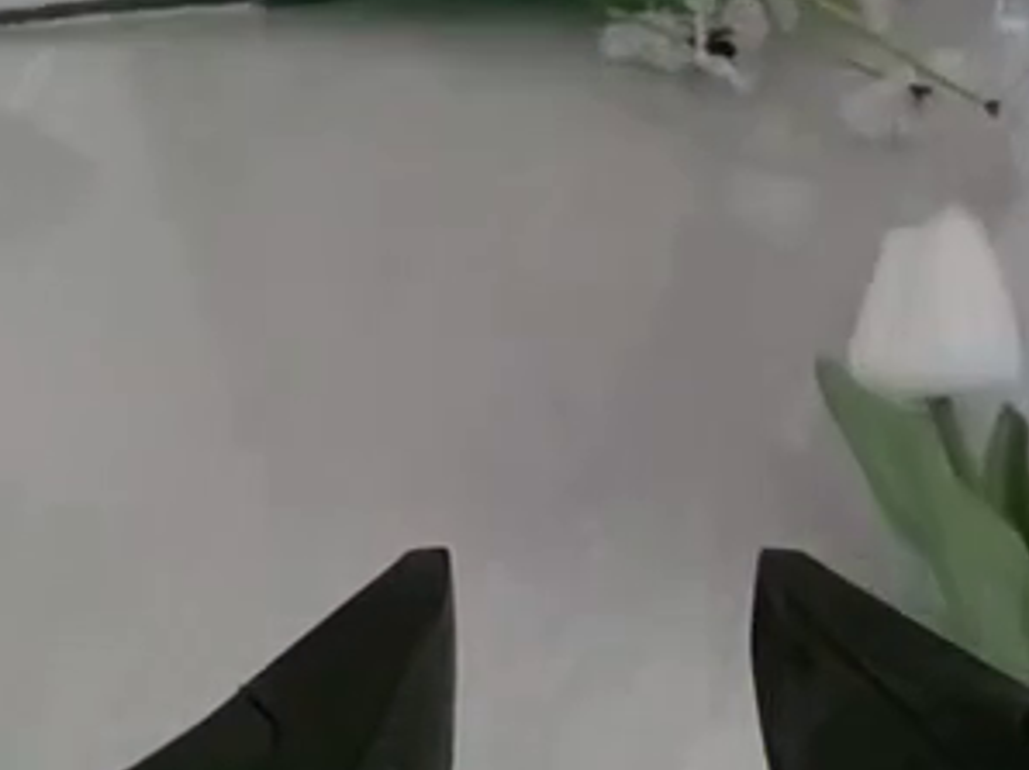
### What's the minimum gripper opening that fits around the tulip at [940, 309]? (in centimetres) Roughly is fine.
3

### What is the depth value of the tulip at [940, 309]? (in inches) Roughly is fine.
9

